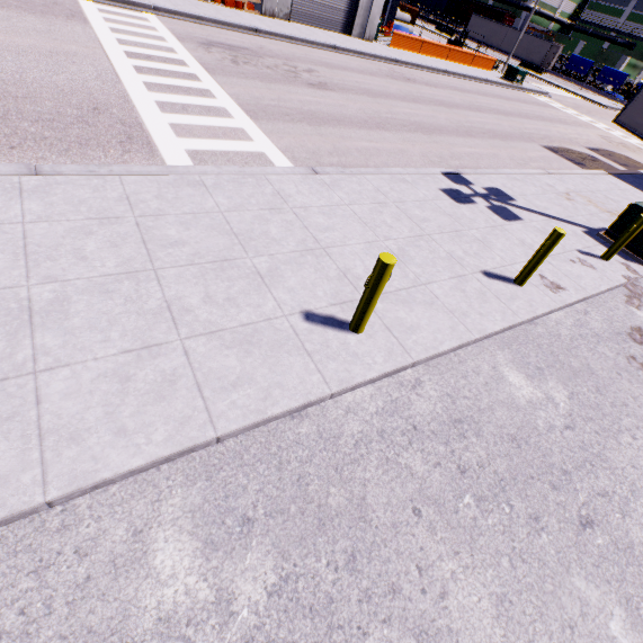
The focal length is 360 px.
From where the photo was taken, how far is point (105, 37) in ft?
39.2

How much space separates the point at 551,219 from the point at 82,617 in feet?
38.4

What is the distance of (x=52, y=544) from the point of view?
2745mm

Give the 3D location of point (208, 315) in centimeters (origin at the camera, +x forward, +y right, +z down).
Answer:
(441, -137, -8)

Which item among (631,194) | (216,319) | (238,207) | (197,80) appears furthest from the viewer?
(631,194)

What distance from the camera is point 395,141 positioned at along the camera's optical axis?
11.9 metres

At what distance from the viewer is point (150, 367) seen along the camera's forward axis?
375cm

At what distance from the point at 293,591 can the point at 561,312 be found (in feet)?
21.4

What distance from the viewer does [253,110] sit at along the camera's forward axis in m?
10.6

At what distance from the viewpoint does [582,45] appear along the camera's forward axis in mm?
60741

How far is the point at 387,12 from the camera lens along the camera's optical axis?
33.0m

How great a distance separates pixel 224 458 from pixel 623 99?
77.2m

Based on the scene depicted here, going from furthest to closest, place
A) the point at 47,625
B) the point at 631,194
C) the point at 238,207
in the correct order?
the point at 631,194
the point at 238,207
the point at 47,625

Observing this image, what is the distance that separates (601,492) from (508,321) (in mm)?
2609

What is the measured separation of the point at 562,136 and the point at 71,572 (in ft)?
87.9

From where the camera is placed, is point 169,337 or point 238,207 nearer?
point 169,337

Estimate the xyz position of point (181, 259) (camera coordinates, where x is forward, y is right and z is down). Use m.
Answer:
(4.99, -1.92, -0.86)

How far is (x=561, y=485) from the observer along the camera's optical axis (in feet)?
13.5

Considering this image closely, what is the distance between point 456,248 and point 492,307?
1709 millimetres

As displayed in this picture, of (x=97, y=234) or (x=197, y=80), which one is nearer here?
(x=97, y=234)

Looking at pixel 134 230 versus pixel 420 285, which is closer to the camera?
pixel 134 230

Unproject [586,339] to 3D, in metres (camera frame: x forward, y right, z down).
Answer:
(6.30, 4.70, 0.31)

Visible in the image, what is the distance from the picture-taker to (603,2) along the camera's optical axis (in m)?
63.2
